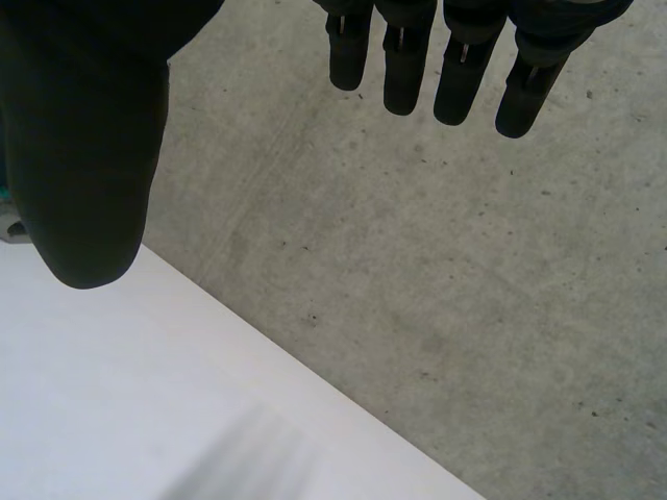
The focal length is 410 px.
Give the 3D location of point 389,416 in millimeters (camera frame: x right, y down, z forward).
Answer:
(98, 280, 676)

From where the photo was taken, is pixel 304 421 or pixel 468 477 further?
pixel 468 477

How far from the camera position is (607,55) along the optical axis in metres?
0.586

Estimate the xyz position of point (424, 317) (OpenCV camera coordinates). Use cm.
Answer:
(15.2, 11.3, 65.7)

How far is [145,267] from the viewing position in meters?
0.674

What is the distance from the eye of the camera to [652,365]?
590 millimetres

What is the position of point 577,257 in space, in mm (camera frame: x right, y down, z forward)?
(368, 17, 605)

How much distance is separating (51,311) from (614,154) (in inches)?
29.85

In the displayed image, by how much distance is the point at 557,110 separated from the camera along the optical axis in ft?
1.977

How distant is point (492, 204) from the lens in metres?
0.628

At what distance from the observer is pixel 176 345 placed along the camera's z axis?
0.526 metres

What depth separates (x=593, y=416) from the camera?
609mm

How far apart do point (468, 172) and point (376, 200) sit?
14.8 centimetres

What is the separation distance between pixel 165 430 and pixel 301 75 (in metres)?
0.559

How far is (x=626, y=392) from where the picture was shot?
1.963ft

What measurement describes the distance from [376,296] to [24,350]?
1.528 feet

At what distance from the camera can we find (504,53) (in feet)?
2.016

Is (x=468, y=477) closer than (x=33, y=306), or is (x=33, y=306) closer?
(x=33, y=306)

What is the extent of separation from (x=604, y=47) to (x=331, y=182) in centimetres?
44.3

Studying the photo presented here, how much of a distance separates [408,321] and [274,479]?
1.080ft

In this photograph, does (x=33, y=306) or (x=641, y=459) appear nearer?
(x=33, y=306)

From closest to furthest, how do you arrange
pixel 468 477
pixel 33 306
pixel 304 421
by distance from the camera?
pixel 33 306 < pixel 304 421 < pixel 468 477

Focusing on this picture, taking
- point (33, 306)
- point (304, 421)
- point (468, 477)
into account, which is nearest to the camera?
point (33, 306)
